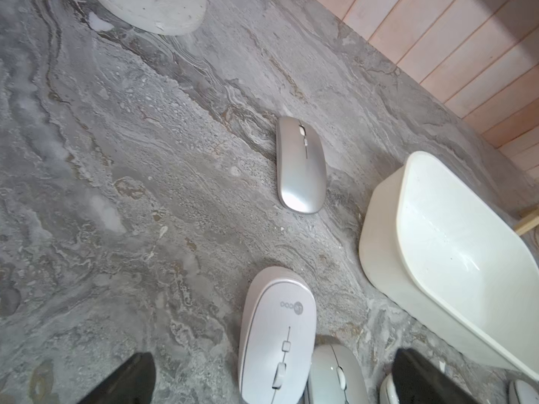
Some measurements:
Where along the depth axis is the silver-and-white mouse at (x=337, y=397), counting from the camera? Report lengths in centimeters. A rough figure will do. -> Looks like 19 cm.
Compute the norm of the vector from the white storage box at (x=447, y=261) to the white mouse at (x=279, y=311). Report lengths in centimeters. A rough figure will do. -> 28 cm
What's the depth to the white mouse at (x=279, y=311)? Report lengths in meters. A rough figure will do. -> About 0.19 m.
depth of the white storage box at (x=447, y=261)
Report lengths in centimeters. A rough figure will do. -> 34 cm from the camera.
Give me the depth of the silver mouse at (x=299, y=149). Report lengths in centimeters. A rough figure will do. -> Maybe 26 cm.
